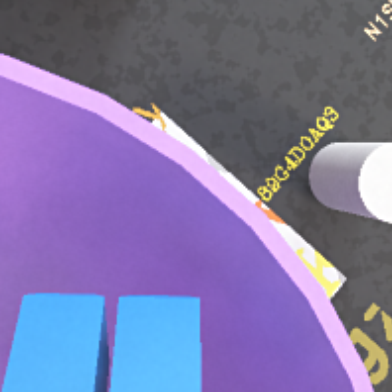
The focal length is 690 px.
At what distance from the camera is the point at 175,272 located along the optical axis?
0.135m

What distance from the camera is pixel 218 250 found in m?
0.122

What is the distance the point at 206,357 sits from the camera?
0.143 meters

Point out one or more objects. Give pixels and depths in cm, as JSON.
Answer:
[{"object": "cap", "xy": [373, 179], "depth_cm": 14.2}]

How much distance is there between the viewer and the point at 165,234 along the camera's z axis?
0.129 metres

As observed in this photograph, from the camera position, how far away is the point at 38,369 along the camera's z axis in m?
0.105

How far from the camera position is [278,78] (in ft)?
0.540

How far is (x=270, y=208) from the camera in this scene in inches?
6.57
